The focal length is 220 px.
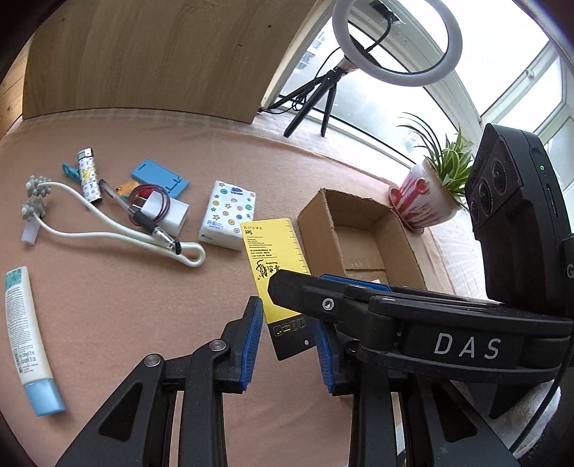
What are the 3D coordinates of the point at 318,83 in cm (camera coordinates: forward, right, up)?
(39.9, 7.2, 35.6)

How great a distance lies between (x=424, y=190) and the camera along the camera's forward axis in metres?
0.41

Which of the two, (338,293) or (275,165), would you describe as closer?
(338,293)

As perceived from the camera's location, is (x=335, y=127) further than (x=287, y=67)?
Yes

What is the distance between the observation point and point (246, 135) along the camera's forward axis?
0.36 meters

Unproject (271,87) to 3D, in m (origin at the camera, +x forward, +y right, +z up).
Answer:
(0.435, -0.036, 0.371)

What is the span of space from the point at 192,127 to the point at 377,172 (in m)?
0.50

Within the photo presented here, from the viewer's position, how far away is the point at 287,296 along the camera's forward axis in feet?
0.29

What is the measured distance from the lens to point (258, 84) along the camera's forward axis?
339 mm

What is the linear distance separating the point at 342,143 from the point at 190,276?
0.54 metres

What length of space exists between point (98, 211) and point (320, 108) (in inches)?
24.50

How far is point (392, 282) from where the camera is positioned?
33.1 centimetres

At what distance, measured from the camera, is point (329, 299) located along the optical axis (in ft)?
0.24

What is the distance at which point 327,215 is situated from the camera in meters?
0.25

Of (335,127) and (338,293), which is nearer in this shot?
(338,293)

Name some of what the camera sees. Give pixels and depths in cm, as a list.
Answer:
- bench (126, 305): 16.3 cm

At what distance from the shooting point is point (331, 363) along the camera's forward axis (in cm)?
6.8

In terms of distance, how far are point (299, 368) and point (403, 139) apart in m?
0.87
